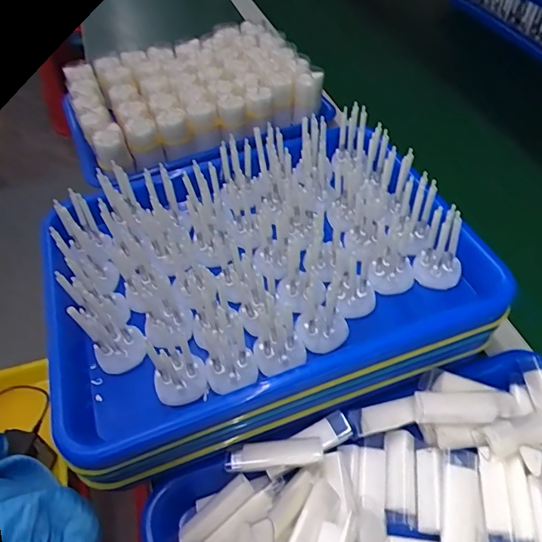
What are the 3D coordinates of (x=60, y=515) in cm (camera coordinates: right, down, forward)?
(-13.8, 16.0, 30.2)

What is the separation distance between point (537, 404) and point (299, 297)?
19.8cm

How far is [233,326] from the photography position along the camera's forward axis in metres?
0.345

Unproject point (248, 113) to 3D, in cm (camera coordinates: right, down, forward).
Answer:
(-2.7, -18.6, 54.8)

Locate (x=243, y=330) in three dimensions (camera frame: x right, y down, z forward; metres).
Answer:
(-0.021, 0.044, 0.343)

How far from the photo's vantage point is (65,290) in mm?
324

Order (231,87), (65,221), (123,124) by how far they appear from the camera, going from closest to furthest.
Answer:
(65,221)
(123,124)
(231,87)

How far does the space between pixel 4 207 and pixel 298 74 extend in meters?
1.162

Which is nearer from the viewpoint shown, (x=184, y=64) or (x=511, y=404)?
(x=511, y=404)

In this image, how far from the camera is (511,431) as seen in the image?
32.6 cm

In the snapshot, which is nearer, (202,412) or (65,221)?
(202,412)

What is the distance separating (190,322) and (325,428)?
12.3 centimetres

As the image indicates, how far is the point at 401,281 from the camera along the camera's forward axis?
365 mm

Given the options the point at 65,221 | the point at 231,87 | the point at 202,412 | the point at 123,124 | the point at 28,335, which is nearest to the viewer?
the point at 202,412

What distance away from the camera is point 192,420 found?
0.947ft

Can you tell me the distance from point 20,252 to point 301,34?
3.928ft

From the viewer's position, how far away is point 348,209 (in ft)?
1.347

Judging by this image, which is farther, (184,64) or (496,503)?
(184,64)

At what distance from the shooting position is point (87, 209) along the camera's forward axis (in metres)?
0.378

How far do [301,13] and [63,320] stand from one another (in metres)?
0.530

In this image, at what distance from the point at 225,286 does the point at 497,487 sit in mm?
239

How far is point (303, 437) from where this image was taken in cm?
32.5

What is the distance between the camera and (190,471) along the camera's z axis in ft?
1.069
